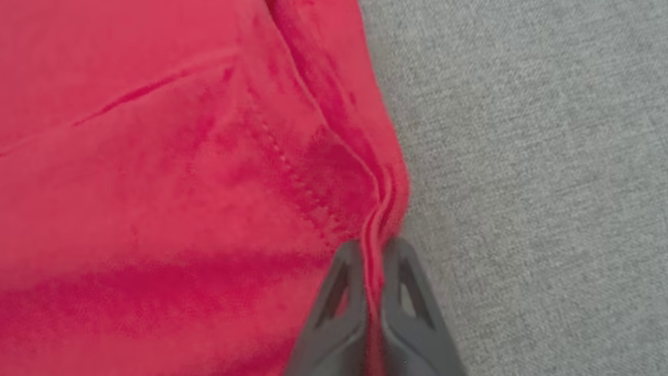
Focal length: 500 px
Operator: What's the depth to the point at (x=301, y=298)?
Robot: 0.120 metres
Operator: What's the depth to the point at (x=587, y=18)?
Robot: 0.134 metres
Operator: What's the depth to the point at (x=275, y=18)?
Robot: 0.132 metres
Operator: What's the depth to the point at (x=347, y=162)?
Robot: 0.121 metres
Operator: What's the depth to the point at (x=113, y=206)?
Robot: 0.131 metres
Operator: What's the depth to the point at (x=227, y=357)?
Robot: 0.117 metres
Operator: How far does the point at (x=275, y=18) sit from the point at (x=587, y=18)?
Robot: 0.084 metres
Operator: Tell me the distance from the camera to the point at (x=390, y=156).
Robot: 0.120 metres
